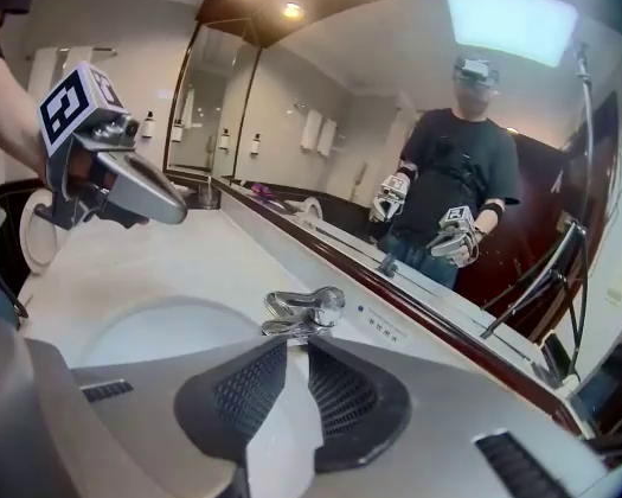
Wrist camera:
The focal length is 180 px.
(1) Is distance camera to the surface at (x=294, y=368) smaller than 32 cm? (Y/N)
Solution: Y.
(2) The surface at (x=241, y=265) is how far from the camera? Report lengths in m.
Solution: Approximately 0.455 m.
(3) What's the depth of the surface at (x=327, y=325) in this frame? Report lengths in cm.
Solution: Approximately 25.6 cm.
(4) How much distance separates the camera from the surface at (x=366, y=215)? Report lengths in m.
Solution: Approximately 1.842 m.
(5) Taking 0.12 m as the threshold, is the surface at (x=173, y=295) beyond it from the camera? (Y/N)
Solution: Y.
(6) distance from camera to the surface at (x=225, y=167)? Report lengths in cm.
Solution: Approximately 123.1 cm.
